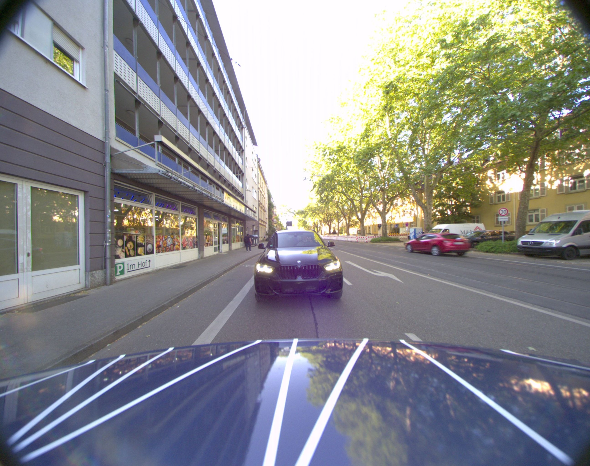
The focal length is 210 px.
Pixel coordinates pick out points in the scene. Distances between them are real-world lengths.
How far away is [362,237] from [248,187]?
22745 millimetres

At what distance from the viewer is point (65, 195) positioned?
474cm

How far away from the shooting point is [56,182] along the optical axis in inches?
176

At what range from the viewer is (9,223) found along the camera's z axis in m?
3.82

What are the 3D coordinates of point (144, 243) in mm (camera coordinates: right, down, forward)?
(-5422, 293, 7415)

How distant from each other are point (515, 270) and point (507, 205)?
84.8 ft

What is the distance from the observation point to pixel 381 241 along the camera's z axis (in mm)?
33308

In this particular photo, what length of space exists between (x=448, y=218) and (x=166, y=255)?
34692 millimetres

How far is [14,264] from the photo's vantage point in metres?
3.89

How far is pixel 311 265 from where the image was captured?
13.8 ft

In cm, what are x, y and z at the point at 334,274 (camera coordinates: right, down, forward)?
(83, 85, 445)

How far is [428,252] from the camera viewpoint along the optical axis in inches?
529

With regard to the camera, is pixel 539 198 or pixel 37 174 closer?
pixel 37 174

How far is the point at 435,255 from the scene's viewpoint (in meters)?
14.2

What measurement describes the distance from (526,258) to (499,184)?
21.2 meters

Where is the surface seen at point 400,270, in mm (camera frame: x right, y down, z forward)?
(4511, 1508, 8925)

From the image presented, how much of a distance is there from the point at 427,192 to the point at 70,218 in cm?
2860

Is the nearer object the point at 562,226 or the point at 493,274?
the point at 493,274

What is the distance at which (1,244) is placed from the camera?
12.2ft

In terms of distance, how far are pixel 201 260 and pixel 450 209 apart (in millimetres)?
35879

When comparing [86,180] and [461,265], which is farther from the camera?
[461,265]

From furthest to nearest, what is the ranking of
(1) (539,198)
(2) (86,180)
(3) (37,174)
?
(1) (539,198), (2) (86,180), (3) (37,174)

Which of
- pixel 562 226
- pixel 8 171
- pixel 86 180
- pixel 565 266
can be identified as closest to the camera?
pixel 8 171
